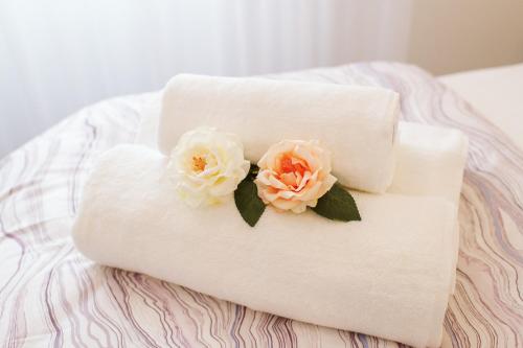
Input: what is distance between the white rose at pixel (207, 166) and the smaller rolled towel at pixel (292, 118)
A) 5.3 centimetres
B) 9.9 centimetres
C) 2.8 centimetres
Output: B)
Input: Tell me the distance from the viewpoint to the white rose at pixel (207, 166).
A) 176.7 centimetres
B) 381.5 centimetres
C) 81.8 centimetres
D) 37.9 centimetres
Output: C)
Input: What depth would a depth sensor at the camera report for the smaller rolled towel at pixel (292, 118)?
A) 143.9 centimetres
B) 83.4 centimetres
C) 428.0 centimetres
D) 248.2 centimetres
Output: B)
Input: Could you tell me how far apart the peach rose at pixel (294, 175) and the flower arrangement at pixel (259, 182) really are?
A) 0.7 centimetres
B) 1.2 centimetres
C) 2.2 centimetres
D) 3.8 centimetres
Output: D)
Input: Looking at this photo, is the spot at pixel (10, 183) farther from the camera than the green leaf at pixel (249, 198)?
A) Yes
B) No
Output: A)
